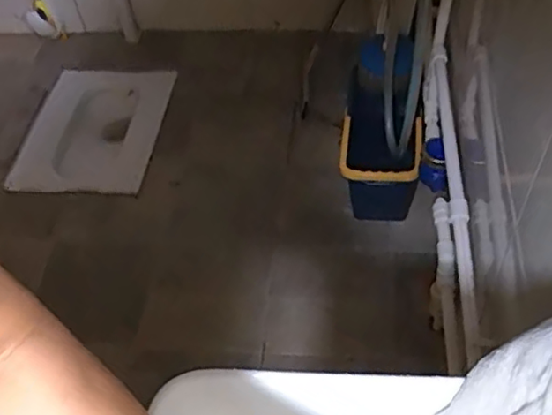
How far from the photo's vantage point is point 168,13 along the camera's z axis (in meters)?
1.96

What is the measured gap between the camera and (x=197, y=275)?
1641 mm

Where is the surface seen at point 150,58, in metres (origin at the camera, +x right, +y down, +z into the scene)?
(-0.393, -0.468, 1.989)

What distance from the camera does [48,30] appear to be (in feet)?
6.43

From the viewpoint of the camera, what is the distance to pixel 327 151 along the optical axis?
1.82 m

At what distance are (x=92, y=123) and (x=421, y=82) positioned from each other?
1.00 m

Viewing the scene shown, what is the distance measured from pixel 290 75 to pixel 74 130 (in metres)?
0.67

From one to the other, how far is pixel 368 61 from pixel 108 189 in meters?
0.82

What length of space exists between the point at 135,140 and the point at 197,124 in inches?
7.66

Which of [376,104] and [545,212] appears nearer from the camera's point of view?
[545,212]

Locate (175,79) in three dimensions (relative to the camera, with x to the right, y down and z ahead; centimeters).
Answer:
(-30.9, -39.7, 195.8)

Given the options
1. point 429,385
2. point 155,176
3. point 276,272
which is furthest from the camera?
point 155,176

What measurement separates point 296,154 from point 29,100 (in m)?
0.82

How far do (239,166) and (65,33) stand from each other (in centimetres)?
68.4

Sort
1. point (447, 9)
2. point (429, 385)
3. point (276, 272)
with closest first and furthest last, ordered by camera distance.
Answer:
point (429, 385)
point (447, 9)
point (276, 272)

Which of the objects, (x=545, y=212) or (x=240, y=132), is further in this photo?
(x=240, y=132)

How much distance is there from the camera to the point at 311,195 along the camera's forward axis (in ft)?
5.84

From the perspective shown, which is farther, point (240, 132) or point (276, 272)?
point (240, 132)

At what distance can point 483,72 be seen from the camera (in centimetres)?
133.2

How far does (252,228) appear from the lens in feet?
5.68

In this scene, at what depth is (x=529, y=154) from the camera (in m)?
1.48

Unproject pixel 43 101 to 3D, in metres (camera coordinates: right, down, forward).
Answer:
(-0.696, -0.317, 1.907)

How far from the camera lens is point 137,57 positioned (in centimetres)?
198.5
